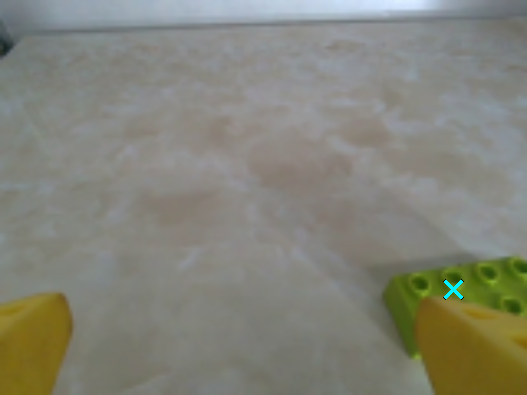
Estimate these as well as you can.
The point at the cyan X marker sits 4.2 inches from the gripper's fingertips.
